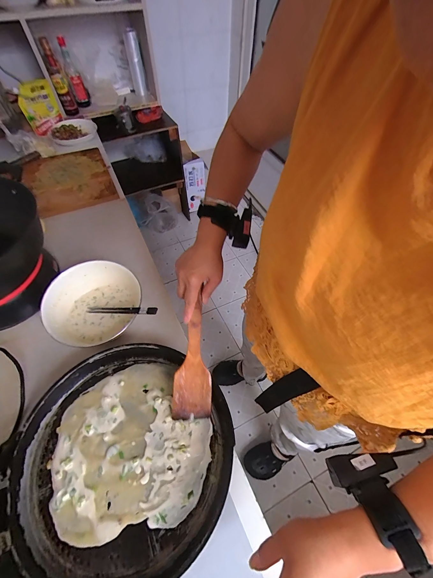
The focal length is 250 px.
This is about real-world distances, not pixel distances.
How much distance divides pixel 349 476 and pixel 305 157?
34.0 centimetres

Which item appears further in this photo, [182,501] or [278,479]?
[278,479]

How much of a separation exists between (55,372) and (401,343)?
1.941 feet

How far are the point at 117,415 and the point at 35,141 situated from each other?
3.512 feet

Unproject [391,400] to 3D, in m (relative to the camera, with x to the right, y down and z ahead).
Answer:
(0.154, 0.099, 0.221)

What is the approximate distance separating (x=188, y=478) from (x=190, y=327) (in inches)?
9.39

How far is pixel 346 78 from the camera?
18.2 cm

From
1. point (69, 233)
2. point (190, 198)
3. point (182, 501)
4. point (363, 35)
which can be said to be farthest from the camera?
point (190, 198)

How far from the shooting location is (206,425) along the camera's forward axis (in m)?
0.438

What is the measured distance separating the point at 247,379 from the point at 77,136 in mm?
1250

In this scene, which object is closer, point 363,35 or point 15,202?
point 363,35

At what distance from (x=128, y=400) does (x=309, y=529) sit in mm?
334

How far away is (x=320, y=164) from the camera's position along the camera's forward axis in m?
0.211

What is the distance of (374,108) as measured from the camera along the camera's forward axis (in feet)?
0.549

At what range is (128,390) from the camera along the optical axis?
473 mm

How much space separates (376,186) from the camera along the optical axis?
0.189 metres

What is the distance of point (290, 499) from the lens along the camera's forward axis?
96.8 cm

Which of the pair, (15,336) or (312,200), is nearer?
(312,200)

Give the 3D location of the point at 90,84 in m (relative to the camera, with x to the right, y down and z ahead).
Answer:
(-0.585, -0.946, 1.156)

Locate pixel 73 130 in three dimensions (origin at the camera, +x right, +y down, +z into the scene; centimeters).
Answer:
(-61.1, -67.7, 106.8)

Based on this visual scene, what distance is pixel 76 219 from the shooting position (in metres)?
0.791

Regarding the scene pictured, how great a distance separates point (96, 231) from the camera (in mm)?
787

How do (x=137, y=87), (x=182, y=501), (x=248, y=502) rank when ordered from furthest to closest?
(x=137, y=87) > (x=248, y=502) > (x=182, y=501)
